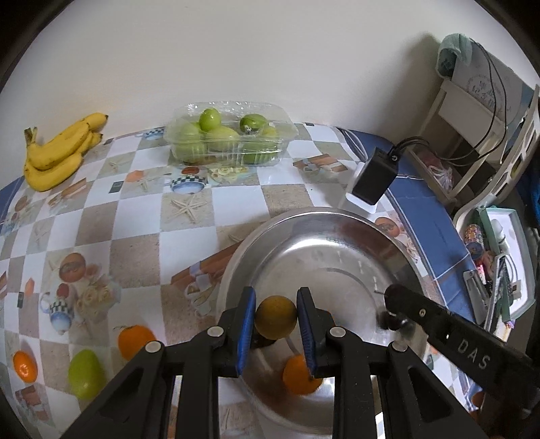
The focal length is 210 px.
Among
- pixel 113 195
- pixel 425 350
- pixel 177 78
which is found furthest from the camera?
pixel 177 78

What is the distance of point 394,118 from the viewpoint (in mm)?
428

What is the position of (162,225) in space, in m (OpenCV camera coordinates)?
(-0.128, -0.015, 0.215)

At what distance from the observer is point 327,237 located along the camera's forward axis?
239 mm

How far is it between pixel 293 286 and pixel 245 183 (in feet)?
0.494

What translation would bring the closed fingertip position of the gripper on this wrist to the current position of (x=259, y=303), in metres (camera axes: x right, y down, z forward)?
(-0.013, 0.026, 0.057)

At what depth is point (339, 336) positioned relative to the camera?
7.2 cm

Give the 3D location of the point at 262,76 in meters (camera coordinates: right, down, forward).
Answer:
(-0.021, -0.303, 0.302)

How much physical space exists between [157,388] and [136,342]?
11.1 centimetres

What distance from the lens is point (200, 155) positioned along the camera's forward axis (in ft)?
0.829

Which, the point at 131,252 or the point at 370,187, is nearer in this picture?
the point at 131,252

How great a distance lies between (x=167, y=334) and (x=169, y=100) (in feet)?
1.250

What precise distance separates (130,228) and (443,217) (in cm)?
56.6

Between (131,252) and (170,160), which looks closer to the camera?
(131,252)

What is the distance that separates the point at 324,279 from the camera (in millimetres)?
220

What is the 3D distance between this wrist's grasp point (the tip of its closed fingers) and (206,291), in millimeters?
89

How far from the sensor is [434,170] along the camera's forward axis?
1.389ft

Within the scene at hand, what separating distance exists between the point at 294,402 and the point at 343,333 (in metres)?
0.125

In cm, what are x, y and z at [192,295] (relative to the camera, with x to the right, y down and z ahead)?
(-7.8, 5.6, 18.4)

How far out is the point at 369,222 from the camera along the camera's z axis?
0.759 feet

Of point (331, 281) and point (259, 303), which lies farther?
point (331, 281)

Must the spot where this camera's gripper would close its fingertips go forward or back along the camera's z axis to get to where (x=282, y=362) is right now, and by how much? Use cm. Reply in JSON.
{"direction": "forward", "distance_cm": 3.5}

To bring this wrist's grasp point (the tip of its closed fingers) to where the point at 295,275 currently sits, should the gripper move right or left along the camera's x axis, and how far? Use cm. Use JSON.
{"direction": "right", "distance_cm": 2.3}

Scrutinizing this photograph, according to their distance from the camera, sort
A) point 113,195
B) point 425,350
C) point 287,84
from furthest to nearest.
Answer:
point 287,84
point 113,195
point 425,350

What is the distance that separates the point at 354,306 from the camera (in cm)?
20.9

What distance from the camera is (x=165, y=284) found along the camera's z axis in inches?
7.20

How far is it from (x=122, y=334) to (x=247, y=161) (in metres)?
0.262
